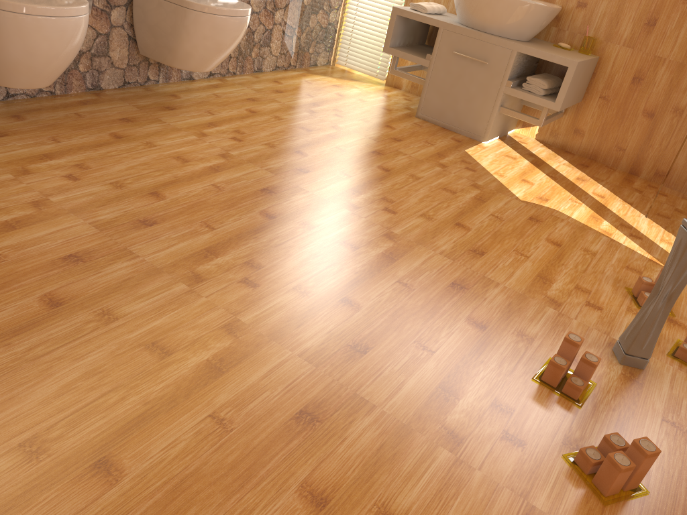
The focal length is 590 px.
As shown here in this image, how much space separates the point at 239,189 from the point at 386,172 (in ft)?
2.54

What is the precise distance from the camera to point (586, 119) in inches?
142

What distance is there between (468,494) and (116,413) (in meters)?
0.75

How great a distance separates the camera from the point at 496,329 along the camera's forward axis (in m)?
1.79

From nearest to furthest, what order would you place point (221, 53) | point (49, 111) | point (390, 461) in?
point (390, 461) → point (49, 111) → point (221, 53)

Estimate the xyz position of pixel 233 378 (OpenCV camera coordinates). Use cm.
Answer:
(-26, 28, 139)

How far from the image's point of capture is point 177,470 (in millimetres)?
1141

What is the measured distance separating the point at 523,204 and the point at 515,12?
45.2 inches

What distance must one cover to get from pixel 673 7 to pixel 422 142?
1.51 meters

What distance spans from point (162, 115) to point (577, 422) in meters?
2.22

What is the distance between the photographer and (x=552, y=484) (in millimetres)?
1305

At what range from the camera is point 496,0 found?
10.4 feet

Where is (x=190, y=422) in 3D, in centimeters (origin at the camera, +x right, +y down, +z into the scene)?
(-32, 35, 125)

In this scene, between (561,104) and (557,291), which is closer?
(557,291)

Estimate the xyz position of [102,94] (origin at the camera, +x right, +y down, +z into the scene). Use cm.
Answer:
(-116, -79, 288)

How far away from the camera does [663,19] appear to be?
3222 millimetres

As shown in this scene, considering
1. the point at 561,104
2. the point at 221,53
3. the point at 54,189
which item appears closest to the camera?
the point at 54,189

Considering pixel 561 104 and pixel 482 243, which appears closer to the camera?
pixel 482 243

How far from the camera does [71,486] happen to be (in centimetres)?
107

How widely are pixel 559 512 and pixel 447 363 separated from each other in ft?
1.54

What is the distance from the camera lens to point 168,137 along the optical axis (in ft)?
8.46

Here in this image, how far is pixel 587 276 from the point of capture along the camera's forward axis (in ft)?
7.32
